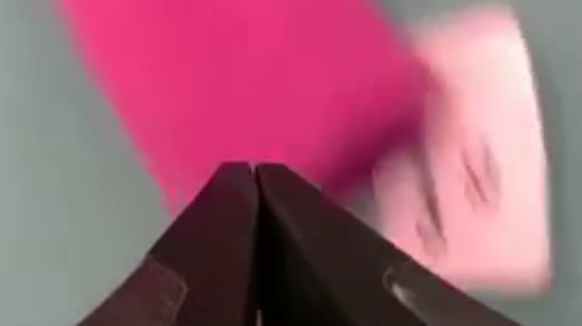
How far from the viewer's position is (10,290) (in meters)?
0.171

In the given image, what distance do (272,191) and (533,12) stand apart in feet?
0.286

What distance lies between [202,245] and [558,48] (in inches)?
4.07

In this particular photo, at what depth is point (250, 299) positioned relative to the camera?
73mm

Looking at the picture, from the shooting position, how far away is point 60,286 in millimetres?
168

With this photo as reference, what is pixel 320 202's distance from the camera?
93mm

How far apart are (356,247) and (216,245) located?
0.049 feet

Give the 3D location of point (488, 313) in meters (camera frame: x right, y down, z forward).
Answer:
(0.017, 0.013, 0.069)

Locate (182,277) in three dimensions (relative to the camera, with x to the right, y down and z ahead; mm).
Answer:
(-11, 11, 72)

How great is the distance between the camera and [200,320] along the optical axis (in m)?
0.064

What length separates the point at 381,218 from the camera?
0.522 feet

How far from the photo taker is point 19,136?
179mm

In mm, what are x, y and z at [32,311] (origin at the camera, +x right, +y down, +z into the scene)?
(-60, 34, 168)

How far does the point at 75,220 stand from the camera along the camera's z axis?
0.561 ft

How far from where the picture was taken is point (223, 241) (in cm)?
8.0
